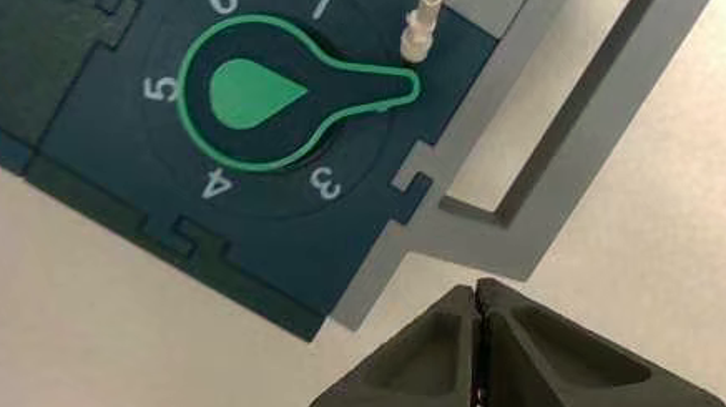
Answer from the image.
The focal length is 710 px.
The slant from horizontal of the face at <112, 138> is 0°.
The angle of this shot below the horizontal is 80°.
